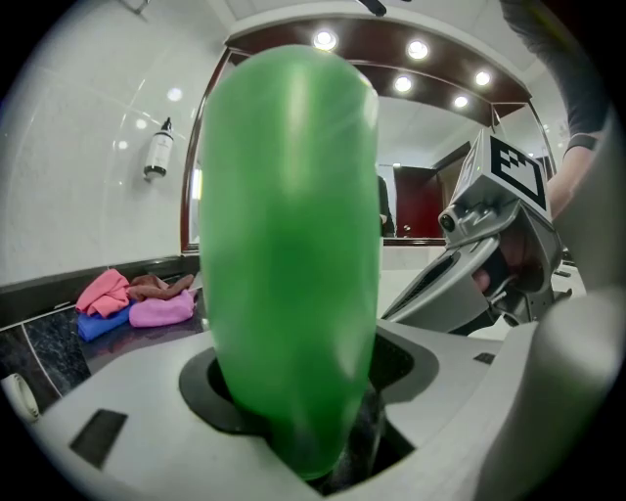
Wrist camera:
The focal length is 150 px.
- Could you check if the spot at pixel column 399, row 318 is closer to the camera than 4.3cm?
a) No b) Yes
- a)
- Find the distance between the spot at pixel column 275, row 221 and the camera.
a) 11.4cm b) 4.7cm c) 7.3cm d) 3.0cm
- b)
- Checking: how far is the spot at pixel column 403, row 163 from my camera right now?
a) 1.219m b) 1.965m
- b)
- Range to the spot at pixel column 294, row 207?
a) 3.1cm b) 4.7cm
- b)
